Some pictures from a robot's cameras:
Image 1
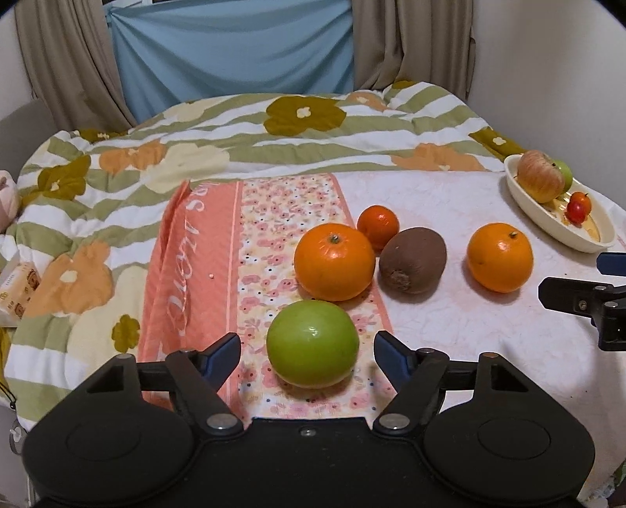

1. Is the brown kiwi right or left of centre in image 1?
Right.
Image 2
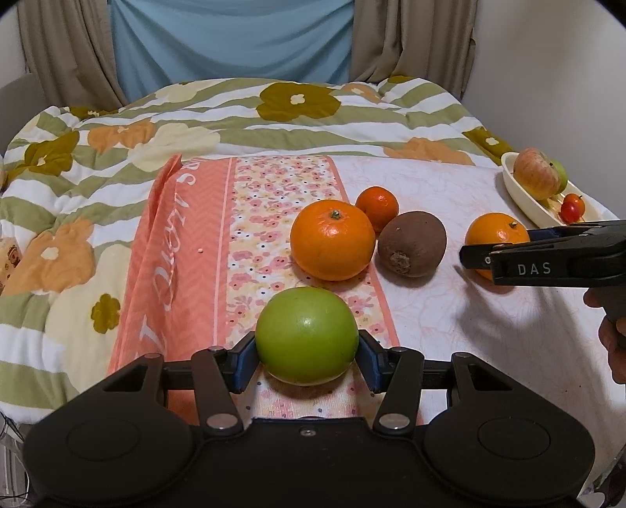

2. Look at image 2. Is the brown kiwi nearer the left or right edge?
Right.
